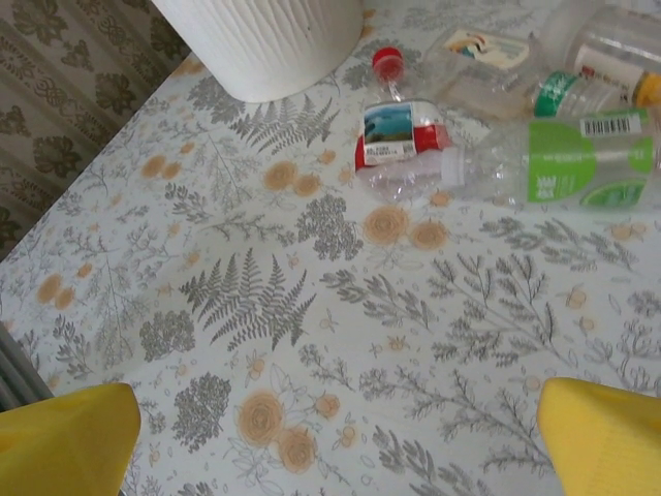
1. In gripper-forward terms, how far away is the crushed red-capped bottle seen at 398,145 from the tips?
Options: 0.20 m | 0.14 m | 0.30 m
0.30 m
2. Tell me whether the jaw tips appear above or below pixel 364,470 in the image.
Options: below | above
above
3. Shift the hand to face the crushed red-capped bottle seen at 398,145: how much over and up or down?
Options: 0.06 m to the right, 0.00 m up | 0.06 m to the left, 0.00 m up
0.06 m to the right, 0.00 m up
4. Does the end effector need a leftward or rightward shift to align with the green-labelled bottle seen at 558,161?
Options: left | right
right
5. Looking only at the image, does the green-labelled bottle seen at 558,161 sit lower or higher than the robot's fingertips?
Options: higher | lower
higher
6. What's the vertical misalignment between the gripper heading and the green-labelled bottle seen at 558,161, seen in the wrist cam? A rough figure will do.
0.01 m up
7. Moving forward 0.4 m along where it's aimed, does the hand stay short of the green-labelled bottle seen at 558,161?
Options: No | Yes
No
